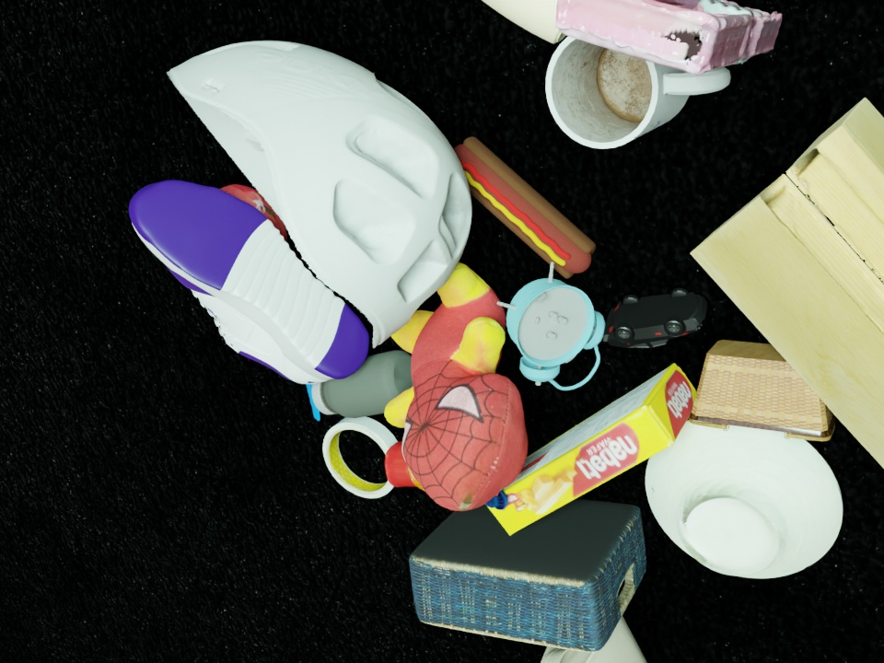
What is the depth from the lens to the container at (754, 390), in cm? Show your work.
Edge pixels: (694, 403), (834, 423)
True span parallel to the image plane ≈ 11.6 cm
Span in pixels = √((834 - 694)² + (423 - 403)²) = 141 px
Focal length ≈ 840 px
Depth = focal length × true span / span in pixels = 840 × 11.6 / 141 = 69.1 cm
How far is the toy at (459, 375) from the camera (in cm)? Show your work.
Edge pixels: (459, 264), (465, 511)
True span parallel to the image plane ≈ 21.5 cm
Span in pixels = √((465 - 459)² + (511 - 264)²) = 247 px
Depth = focal length × true span / span in pixels = 840 × 21.5 / 247 = 73.1 cm
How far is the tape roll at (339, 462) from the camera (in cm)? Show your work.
Edge pixels: (363, 417), (363, 498)
True span parallel to the image plane ≈ 8.9 cm
Span in pixels = 498 - 417 = 81 px
Depth = focal length × true span / span in pixels = 840 × 8.9 / 81 = 92.3 cm
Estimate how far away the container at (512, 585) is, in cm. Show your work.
Edge pixels: (408, 557), (640, 582)
True span parallel to the image plane ≈ 22.1 cm
Span in pixels = √((640 - 408)² + (582 - 557)²) = 233 px
Depth = focal length × true span / span in pixels = 840 × 22.1 / 233 = 79.7 cm
